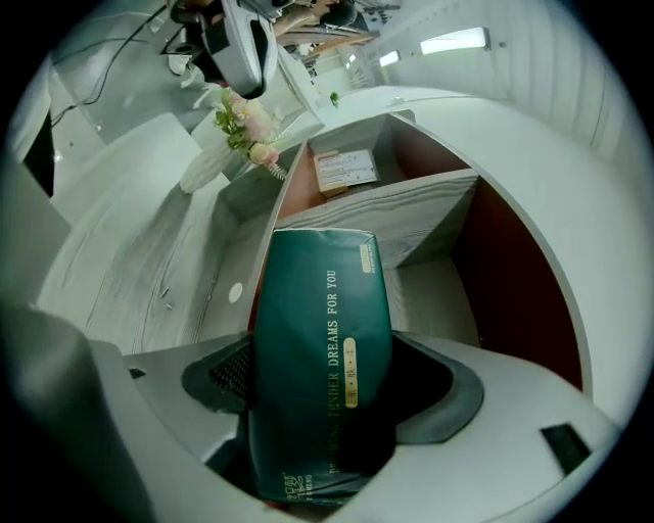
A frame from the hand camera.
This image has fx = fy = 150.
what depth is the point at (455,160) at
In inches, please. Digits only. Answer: 5.0
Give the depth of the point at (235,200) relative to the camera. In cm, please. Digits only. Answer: 48.3
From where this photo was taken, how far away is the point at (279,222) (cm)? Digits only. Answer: 15.9
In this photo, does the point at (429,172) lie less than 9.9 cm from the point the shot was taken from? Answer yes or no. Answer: no
